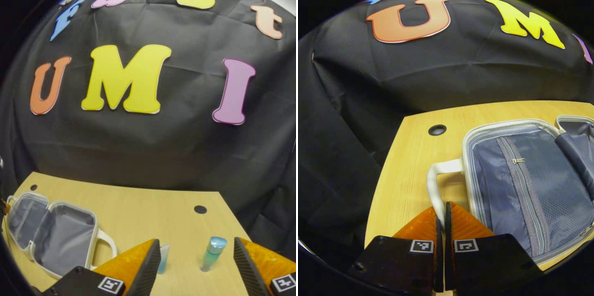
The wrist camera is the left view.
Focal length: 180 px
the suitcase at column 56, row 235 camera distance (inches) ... 17.1
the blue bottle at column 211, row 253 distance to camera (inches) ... 13.1
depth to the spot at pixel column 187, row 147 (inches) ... 29.5
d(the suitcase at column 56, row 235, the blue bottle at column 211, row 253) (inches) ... 17.7
